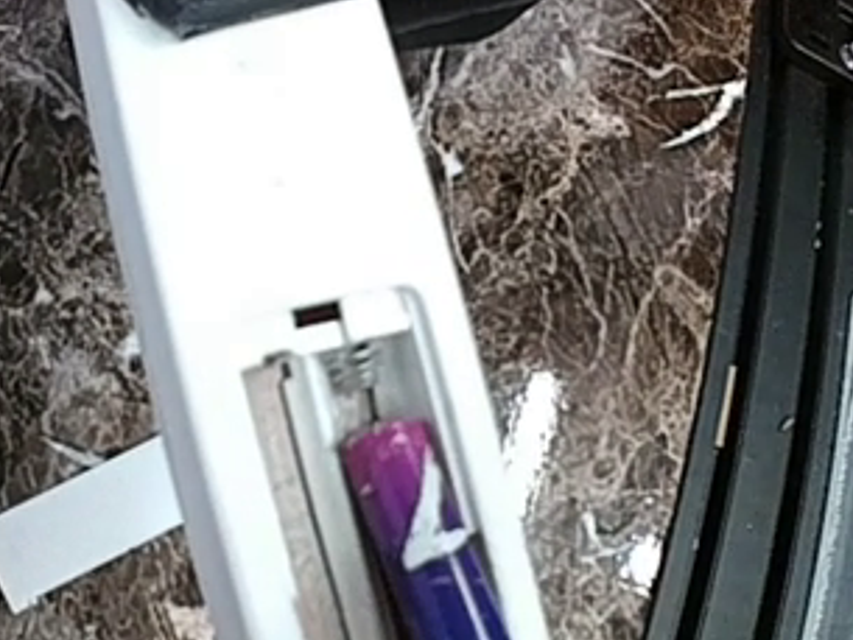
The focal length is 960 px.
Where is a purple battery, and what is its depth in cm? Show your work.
Pixel: (423, 537)
Endpoints: (405, 618), (491, 584)
Span in pixels = √((491 - 405)² + (618 - 584)²) = 92 px
Physical span ≈ 1.0 cm
Depth = focal length · physical span / span in pixels = 960 · 1.0 / 92 = 10.4 cm
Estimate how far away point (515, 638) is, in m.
0.103
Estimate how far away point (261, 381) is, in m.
0.104
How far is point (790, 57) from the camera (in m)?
0.357
